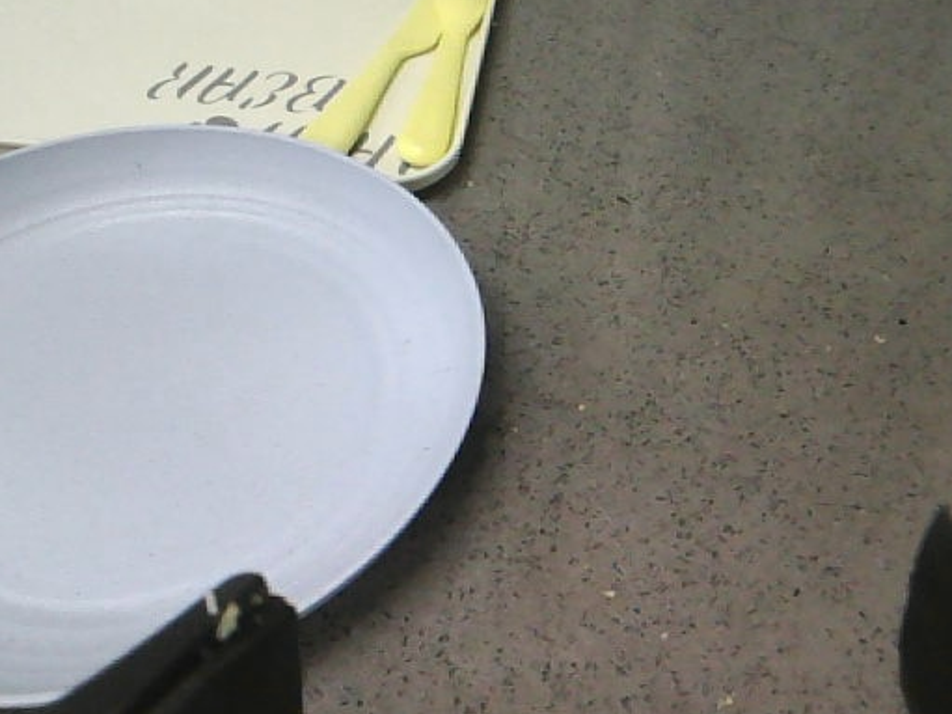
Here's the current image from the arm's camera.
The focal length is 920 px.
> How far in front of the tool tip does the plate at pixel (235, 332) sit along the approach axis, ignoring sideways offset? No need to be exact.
221 mm
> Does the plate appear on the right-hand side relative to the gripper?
no
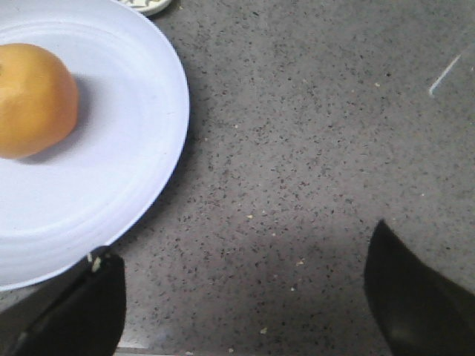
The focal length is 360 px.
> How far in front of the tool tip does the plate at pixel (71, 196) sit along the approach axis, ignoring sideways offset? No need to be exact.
132 mm
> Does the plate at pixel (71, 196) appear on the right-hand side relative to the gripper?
no
